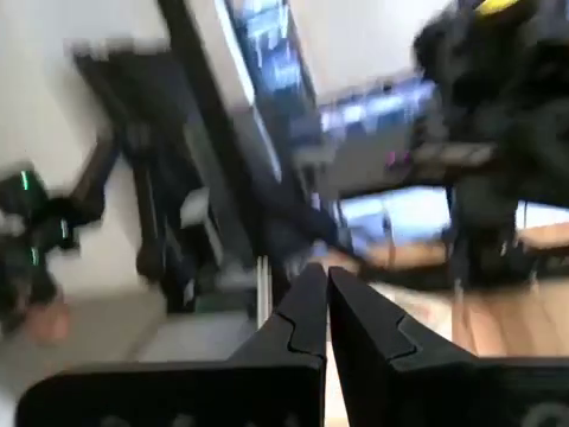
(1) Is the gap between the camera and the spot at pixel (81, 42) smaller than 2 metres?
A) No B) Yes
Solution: A)
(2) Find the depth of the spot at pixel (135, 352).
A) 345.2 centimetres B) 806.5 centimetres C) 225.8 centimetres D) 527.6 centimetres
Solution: C)
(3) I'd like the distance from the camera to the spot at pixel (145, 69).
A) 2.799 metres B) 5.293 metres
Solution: A)
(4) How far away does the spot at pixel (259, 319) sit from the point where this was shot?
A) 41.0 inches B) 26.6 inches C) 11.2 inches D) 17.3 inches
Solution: B)
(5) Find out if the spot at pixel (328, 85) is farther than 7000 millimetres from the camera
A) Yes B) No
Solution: B)
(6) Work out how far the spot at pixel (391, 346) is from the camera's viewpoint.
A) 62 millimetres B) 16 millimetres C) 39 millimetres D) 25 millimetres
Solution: A)
